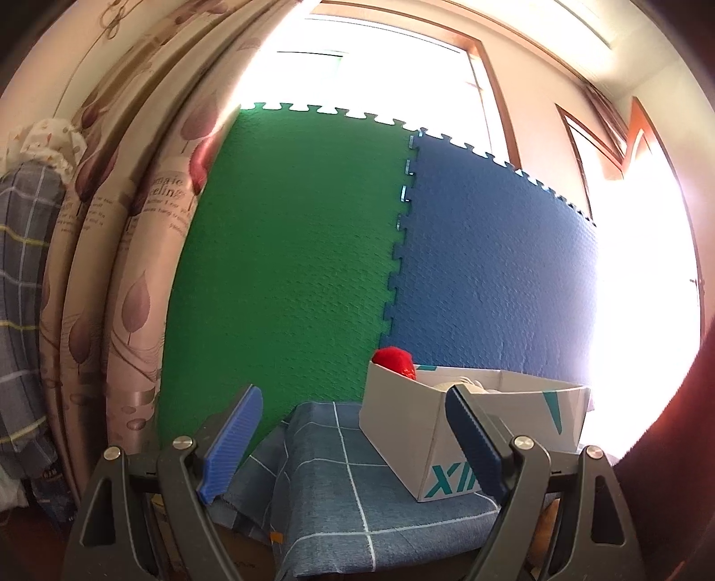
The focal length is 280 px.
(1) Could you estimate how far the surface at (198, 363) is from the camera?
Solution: 57 centimeters.
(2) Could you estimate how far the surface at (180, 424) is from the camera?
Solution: 54 centimeters.
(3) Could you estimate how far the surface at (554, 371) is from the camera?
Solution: 74 centimeters.
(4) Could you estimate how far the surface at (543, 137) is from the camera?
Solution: 83 centimeters.
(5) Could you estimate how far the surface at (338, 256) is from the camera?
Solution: 64 centimeters.
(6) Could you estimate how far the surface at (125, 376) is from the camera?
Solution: 32 centimeters.
